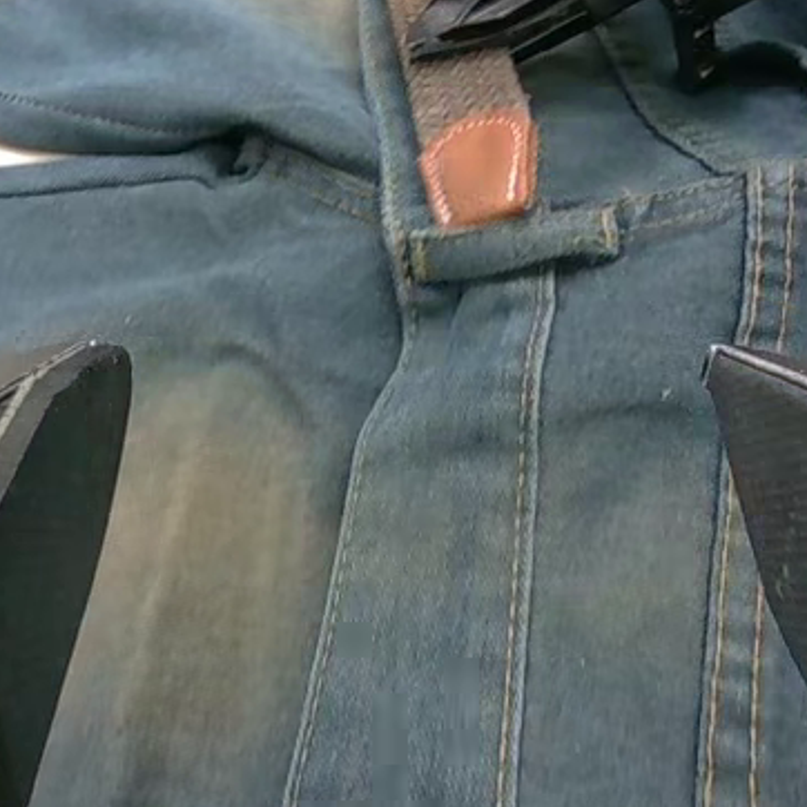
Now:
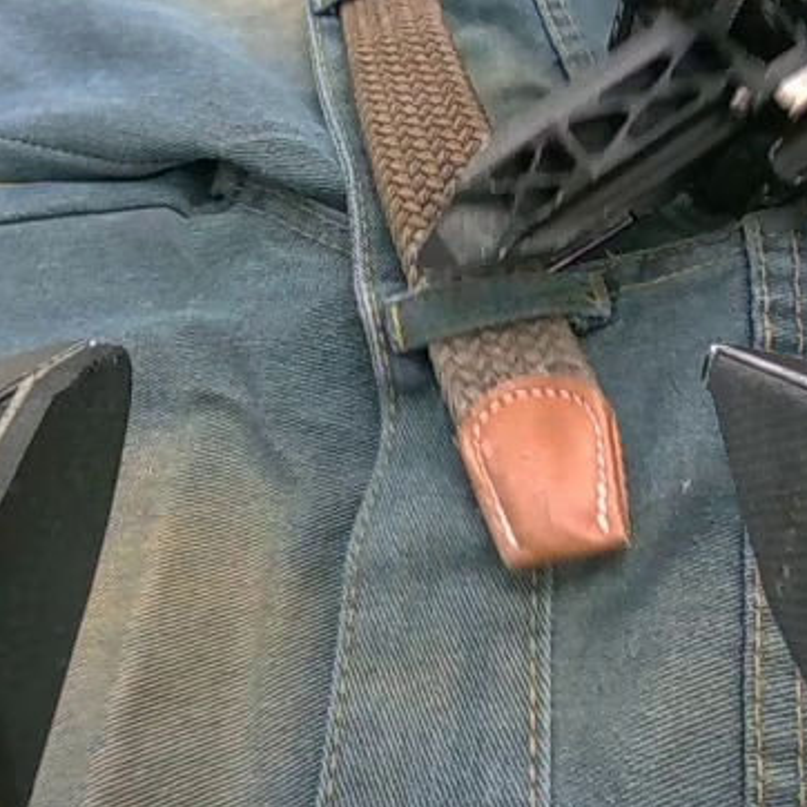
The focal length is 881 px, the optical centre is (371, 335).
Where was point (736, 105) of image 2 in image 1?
moved
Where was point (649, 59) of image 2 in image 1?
moved
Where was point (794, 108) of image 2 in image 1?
moved
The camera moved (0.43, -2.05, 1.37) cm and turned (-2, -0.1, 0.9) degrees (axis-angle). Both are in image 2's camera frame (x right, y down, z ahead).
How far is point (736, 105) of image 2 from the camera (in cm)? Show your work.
Same point in image 1: it moved, so can't triangulate
Depth by eye ≈ 18.2 cm
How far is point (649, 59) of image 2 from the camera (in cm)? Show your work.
Same point in image 1: it moved, so can't triangulate
Depth by eye ≈ 17.9 cm
